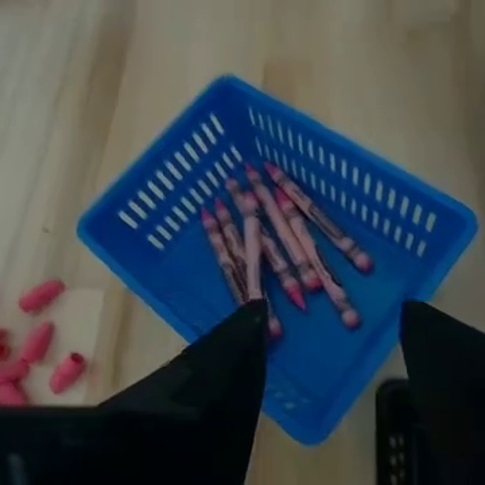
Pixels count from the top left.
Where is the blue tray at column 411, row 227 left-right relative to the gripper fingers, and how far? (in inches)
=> 1.7 in right
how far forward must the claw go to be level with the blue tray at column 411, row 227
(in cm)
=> roughly 10.4 cm
